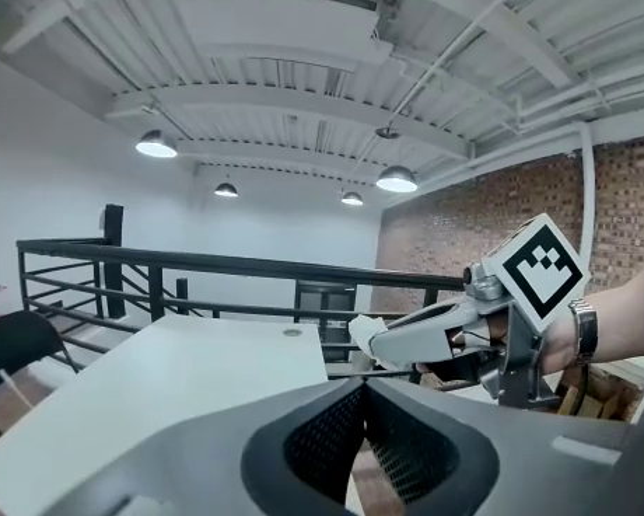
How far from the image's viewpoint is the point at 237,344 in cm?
62.8

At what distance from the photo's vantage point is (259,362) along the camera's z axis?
534 millimetres

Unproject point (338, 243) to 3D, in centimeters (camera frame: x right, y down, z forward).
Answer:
(45.7, -43.2, 616.0)

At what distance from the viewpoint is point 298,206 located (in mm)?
5986

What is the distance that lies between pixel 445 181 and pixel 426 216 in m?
0.849

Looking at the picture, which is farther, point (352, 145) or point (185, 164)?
point (185, 164)

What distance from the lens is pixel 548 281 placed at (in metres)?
0.093

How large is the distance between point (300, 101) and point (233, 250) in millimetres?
4362

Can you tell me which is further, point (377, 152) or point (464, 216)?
point (377, 152)

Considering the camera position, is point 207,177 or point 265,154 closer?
point 265,154

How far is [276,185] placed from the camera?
5.899m

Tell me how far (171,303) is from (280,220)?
518.0 cm

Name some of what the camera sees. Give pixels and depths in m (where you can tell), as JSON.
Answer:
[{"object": "table", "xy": [157, 386]}, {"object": "tissue", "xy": [363, 333], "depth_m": 0.207}]

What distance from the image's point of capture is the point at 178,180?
15.585 feet

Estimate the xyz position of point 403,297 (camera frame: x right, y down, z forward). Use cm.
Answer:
(186.6, 91.4, 454.6)

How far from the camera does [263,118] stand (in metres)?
3.333

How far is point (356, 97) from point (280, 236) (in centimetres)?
413.0

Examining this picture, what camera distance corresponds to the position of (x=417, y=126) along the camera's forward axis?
8.533 feet
